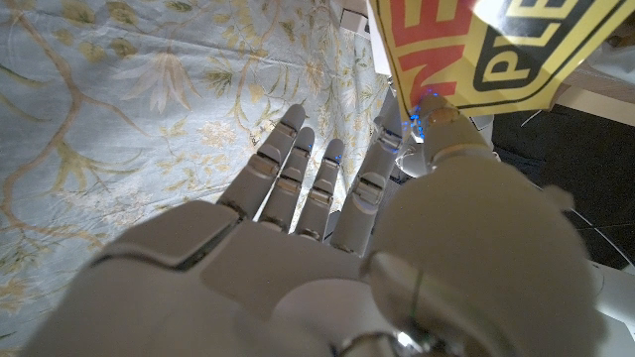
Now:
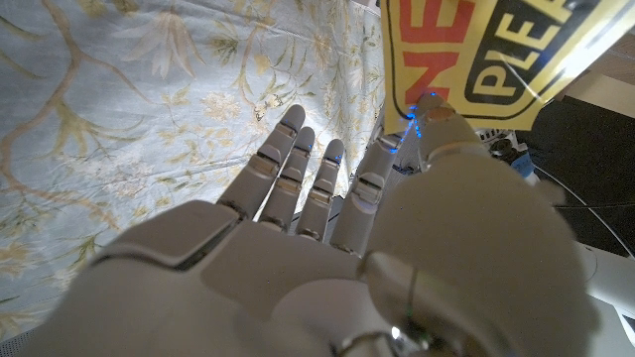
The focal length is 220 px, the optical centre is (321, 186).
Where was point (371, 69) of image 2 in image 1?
[364, 88]
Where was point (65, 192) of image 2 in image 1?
[65, 226]
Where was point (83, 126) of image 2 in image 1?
[83, 163]
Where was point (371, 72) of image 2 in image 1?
[364, 91]
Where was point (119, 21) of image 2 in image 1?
[118, 64]
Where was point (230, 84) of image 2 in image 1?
[226, 113]
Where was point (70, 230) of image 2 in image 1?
[69, 263]
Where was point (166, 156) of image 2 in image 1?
[164, 184]
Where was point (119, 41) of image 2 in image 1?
[118, 82]
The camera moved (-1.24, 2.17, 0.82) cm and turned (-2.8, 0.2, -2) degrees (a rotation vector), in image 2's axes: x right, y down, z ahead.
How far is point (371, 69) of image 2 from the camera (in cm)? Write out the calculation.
Match in image 1: (364, 88)
Lens distortion: small, but non-square pixels can throw off triangulation
Depth: about 90.6 cm
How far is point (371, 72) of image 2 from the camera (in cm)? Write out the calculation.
Match in image 1: (364, 91)
Lens distortion: small, but non-square pixels can throw off triangulation
Depth: about 91.4 cm
